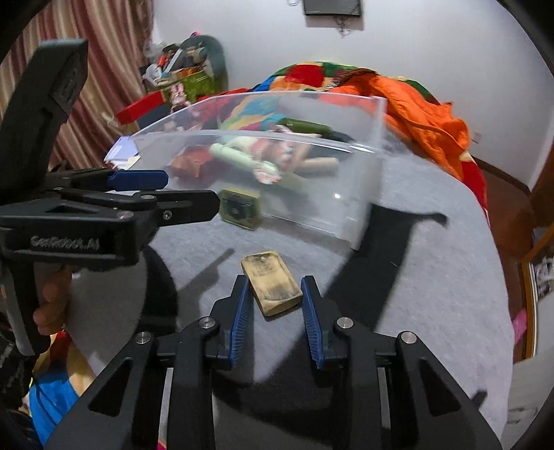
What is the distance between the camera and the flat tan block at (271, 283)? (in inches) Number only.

4.8

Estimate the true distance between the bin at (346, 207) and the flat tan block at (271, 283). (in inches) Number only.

2.5

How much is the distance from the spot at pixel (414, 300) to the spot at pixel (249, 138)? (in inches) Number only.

5.8

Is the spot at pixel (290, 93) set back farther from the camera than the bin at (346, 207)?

yes

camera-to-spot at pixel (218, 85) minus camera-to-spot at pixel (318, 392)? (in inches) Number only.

58.0

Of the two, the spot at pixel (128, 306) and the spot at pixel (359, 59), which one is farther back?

spot at pixel (359, 59)

